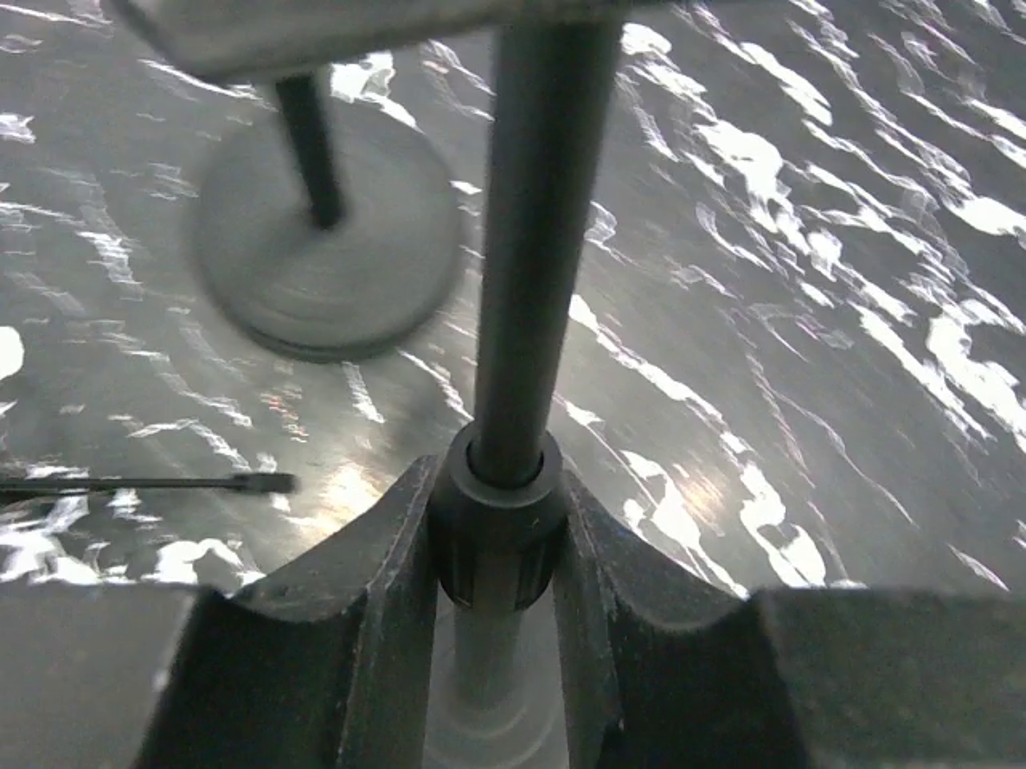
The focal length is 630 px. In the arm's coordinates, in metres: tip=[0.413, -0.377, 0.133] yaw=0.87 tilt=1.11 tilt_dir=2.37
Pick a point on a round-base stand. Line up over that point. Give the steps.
Round-base stand: at (340, 292)
Going straight down, the gripper lands at: (493, 466)
Gap right in the picture ≈ -0.049 m
Gap up in the picture ≈ 0.077 m
Picture right, in the arm's axes = (cos(yaw), sin(yaw)) = (cos(0.87), sin(0.87)) = (0.645, 0.764)
Picture up, in the arm's axes = (-sin(yaw), cos(yaw)) = (-0.764, 0.645)
Move = gap right × picture right + gap up × picture up = -0.049 × (0.645, 0.764) + 0.077 × (-0.764, 0.645) = (-0.090, 0.012) m
Target = tip + move = (0.413, -0.377) + (-0.090, 0.012) = (0.323, -0.365) m
Length of the move = √((-0.090)² + 0.012²) = 0.091 m
Lined up before moving (within 0.02 m)? 0.091 ≥ 0.02, so no
